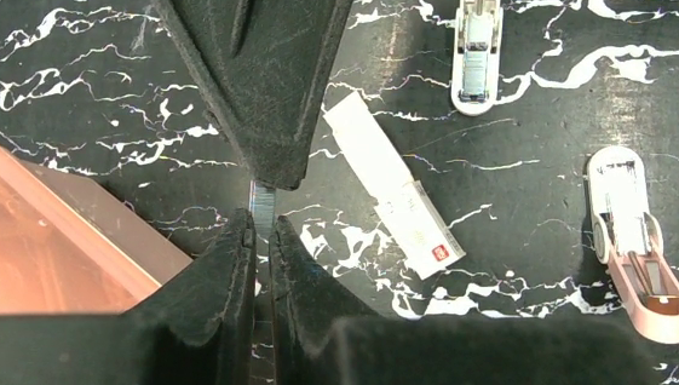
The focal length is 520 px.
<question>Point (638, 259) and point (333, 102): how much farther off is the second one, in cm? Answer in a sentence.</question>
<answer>From the viewpoint, point (333, 102) is farther than point (638, 259) by approximately 7.1 cm.</answer>
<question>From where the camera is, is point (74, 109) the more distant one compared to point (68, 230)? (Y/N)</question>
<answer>Y</answer>
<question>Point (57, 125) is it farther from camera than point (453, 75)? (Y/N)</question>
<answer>Y</answer>
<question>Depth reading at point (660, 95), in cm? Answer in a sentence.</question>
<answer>The range from the camera to point (660, 95) is 32.6 cm.</answer>
